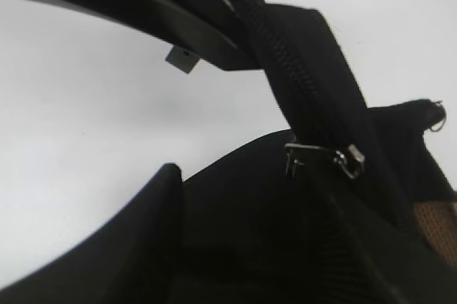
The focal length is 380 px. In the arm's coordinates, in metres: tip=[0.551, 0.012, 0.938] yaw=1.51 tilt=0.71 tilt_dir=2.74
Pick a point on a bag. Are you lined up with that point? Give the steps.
Bag: pixel (358, 226)
Spot straight below the gripper: (178, 202)
Offset right in the picture ≈ 0.013 m
Offset up in the picture ≈ -0.008 m
Picture right, in the arm's axes = (cos(yaw), sin(yaw)) = (cos(1.51), sin(1.51)) = (0.061, 0.998)
Picture up, in the arm's axes = (-sin(yaw), cos(yaw)) = (-0.998, 0.061)
Move = offset right · picture right + offset up · picture up = 0.013 · (0.061, 0.998) + (-0.008) · (-0.998, 0.061) = (0.009, 0.012) m
Target = tip + move = (0.551, 0.012) + (0.009, 0.012) = (0.560, 0.024) m
Length of the move = √(0.009² + 0.012²) = 0.015 m
Lined up (within 0.02 m)? 0.015 < 0.02, so yes
